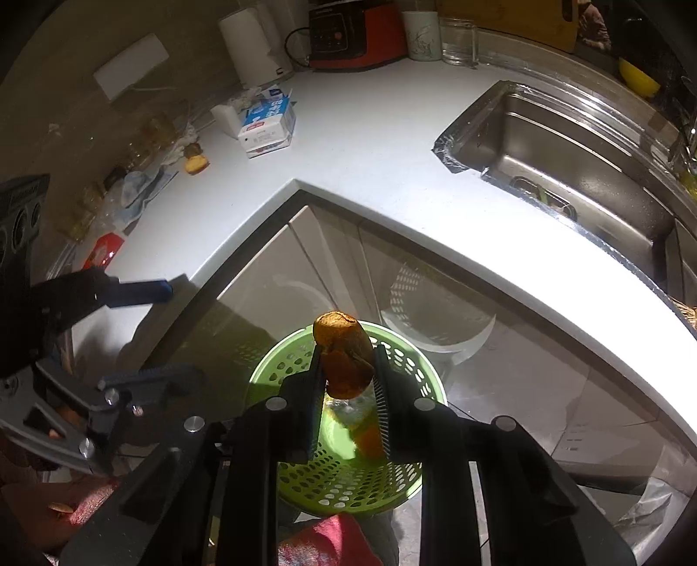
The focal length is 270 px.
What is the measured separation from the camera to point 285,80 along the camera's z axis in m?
0.527

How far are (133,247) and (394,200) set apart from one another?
37.1cm

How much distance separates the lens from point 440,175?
0.776 feet

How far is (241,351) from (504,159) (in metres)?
0.648

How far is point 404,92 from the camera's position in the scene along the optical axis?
1.156ft

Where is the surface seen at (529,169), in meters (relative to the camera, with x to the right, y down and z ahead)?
(0.406, -0.263, 0.460)

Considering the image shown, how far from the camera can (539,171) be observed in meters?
0.450

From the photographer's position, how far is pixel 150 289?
0.151 metres

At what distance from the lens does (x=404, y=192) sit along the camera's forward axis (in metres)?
0.233

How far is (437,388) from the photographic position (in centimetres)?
28.5

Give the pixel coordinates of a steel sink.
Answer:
(579, 160)

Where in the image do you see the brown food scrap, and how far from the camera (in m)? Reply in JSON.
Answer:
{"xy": [343, 361], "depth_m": 0.109}

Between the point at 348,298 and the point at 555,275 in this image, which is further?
the point at 348,298

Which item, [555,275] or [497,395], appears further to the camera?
[497,395]

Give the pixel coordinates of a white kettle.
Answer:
[252, 45]

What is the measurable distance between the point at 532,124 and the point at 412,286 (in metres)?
0.458

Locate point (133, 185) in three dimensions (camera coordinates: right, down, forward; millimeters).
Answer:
(-393, -186, 347)

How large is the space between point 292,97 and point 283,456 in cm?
57.2

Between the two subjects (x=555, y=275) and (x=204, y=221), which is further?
(x=204, y=221)

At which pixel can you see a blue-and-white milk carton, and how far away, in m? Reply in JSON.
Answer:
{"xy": [268, 124], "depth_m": 0.287}

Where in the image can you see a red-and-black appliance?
(353, 32)

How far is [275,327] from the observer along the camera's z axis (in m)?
0.406
